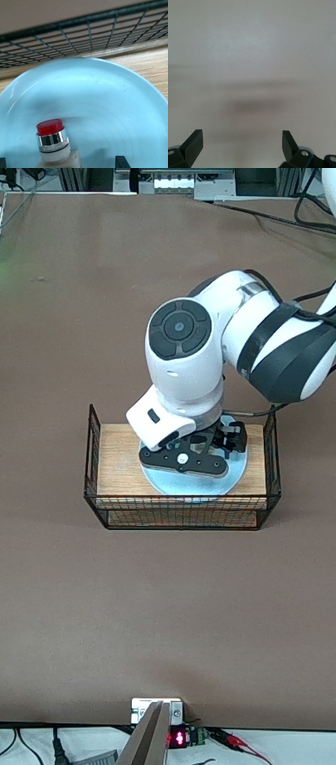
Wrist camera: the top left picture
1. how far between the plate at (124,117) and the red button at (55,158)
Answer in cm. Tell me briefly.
From the plate at (124,117) to the red button at (55,158) it is 7.3 centimetres.
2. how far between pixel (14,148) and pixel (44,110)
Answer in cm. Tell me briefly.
From pixel (14,148) to pixel (44,110) it is 5.2 centimetres.
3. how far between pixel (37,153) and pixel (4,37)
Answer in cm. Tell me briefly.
From pixel (37,153) to pixel (4,37) it is 13.5 centimetres.
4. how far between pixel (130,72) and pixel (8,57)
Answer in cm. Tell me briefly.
From pixel (130,72) to pixel (8,57) it is 9.9 centimetres.
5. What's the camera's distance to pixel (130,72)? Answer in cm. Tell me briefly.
The estimated depth of pixel (130,72) from the camera is 16.1 centimetres.
